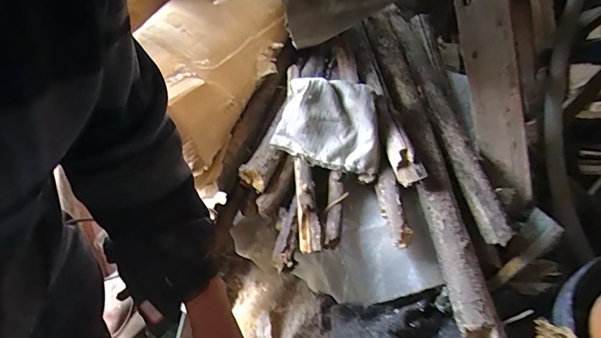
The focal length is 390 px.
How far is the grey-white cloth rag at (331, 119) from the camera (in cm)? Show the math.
Edges: (270, 140), (379, 140)
Real size ≈ 17.9 cm
Apparent size = 379 − 270 = 109 px
Depth = focal length × real size ÷ apparent size = 390 × 17.9 ÷ 109 = 64.0 cm
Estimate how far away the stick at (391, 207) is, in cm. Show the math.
Edges: (381, 171), (405, 247)
Real size ≈ 12.8 cm
Apparent size = √((405 − 381)² + (247 − 171)²) = 80 px
Depth = focal length × real size ÷ apparent size = 390 × 12.8 ÷ 80 = 62.4 cm
